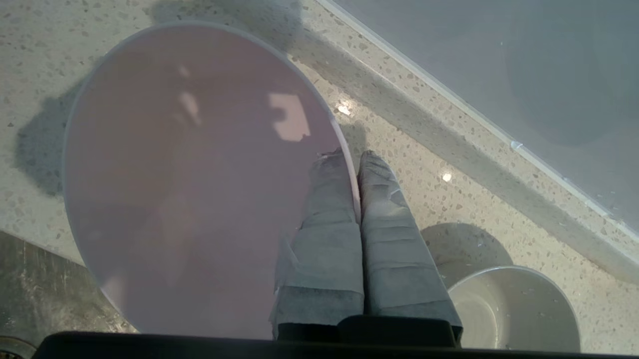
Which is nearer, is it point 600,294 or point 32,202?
point 32,202

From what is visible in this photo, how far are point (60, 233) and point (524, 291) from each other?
10.86 inches

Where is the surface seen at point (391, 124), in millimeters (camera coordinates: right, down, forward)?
(46, -37, 213)

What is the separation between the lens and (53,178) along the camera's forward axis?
0.172 meters

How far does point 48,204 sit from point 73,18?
100mm

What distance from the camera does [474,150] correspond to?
0.185 metres

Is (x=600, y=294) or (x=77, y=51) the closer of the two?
(x=77, y=51)

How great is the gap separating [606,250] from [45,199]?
34.1 cm

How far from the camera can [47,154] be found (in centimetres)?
17.1

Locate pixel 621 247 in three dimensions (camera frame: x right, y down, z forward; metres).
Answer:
(0.190, 0.042, 0.202)

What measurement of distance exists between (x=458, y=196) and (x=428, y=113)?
7.4 cm

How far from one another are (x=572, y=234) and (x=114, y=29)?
31.0cm

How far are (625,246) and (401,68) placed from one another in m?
0.184

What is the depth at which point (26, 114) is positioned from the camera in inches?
6.58

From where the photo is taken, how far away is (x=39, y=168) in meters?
0.170

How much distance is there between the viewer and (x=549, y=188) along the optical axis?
0.188 metres

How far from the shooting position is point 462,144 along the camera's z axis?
185 millimetres

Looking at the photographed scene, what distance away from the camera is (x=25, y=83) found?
16.6cm

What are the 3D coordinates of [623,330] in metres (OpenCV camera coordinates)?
(0.246, 0.122, 0.260)

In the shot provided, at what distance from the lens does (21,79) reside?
0.166 metres
